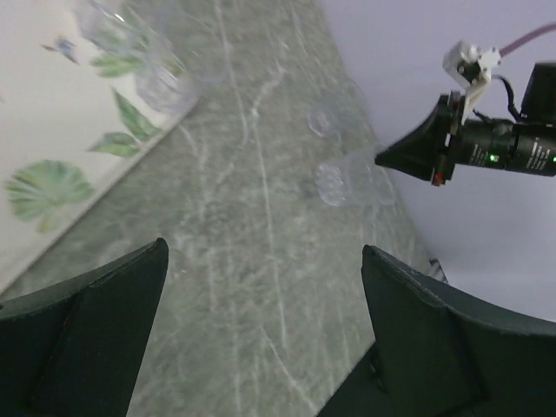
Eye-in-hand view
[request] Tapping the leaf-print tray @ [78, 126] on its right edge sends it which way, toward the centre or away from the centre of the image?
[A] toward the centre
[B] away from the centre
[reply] [B]
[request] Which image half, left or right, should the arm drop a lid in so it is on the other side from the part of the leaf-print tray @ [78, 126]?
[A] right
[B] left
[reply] [A]
